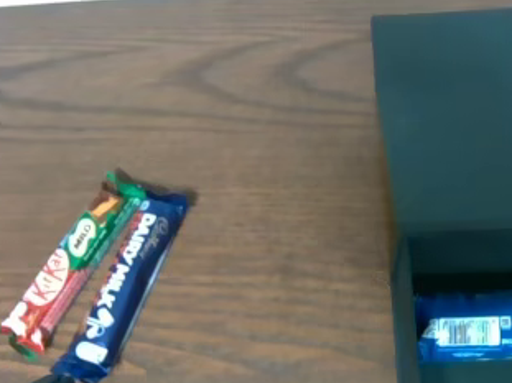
Q: Would pulling the KitKat bar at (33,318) to the left bring it closer to the centre of the photo?
A: No
Q: If this photo were printed across a two-page spread, which page would the KitKat bar be on, left or right?
A: Left
